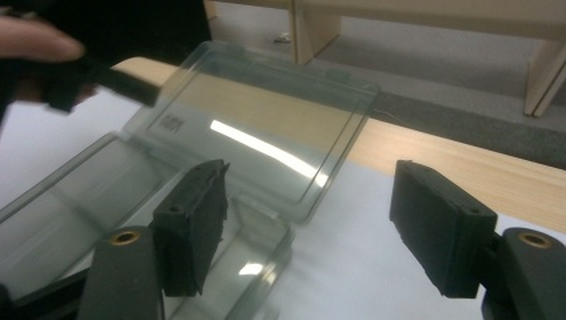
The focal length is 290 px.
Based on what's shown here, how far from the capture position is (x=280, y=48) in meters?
2.01

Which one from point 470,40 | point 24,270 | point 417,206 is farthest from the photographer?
point 470,40

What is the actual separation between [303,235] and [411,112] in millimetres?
1343

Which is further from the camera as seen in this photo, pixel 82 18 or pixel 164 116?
pixel 82 18

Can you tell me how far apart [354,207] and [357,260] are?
4.6 cm

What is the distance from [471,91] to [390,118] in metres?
0.49

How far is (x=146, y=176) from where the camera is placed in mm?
249

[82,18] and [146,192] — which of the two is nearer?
[146,192]

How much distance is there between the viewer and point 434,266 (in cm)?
7.6

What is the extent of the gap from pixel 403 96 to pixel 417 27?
0.94 meters

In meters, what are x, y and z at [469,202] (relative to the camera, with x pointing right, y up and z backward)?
(0.046, -0.010, -0.071)

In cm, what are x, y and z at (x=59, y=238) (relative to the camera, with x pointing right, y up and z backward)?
(-15.9, -5.6, -20.5)

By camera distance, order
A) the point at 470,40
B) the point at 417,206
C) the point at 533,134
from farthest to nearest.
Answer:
1. the point at 470,40
2. the point at 533,134
3. the point at 417,206

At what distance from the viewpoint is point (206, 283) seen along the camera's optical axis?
0.20m

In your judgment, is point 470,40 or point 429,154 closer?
point 429,154

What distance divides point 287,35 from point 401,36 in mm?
808

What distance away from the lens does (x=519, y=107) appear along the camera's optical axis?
134.8 centimetres

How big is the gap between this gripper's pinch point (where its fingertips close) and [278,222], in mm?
77

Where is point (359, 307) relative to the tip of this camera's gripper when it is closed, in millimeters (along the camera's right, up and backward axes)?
(40, -87, -70)

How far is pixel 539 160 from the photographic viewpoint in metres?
1.11

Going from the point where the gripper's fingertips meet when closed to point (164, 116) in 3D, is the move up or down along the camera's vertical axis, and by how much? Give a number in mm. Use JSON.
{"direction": "up", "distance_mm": 48}

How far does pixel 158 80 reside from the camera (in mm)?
470

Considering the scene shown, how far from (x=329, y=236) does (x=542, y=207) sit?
18.4cm

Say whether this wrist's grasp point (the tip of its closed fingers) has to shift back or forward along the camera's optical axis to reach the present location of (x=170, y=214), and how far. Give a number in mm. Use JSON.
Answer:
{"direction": "back", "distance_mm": 45}

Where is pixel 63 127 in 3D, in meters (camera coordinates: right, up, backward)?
(-0.273, 0.041, -0.358)

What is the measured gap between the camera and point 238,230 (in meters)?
0.22

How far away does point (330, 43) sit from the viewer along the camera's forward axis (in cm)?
201.6
